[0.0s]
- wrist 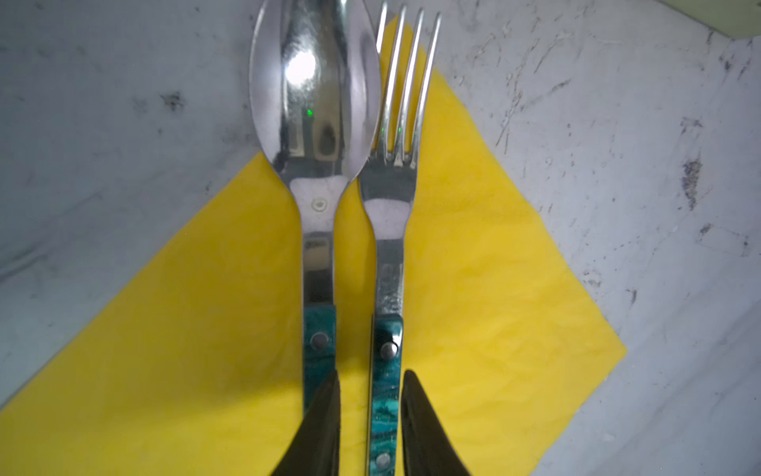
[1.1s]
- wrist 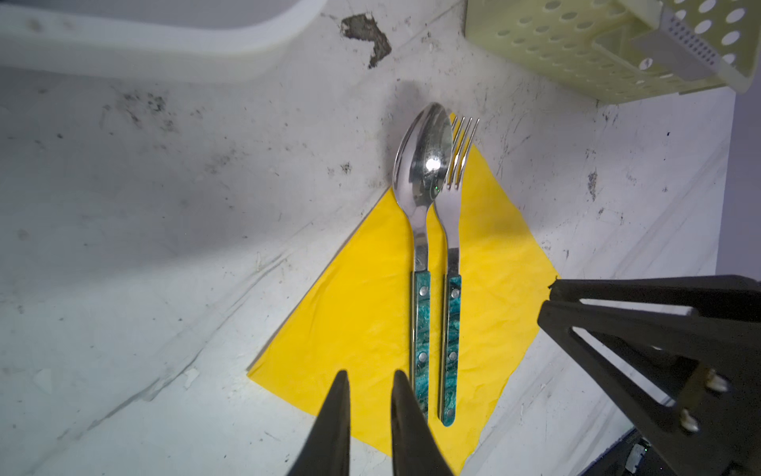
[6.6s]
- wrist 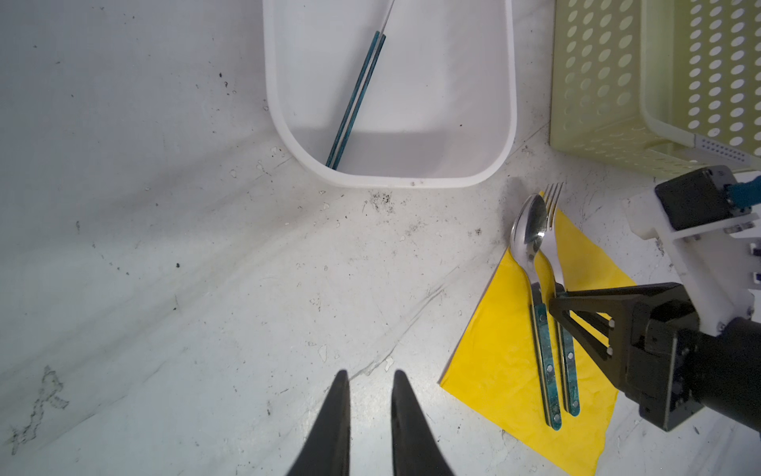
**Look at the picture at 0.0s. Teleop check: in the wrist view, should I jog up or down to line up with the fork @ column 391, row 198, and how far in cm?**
5.2 up

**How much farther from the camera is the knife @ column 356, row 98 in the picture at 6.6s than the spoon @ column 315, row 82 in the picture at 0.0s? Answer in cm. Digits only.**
14.2

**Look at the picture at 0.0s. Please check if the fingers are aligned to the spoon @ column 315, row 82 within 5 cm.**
No

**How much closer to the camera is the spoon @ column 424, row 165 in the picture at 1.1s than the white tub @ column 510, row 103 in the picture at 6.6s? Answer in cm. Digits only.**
2.6

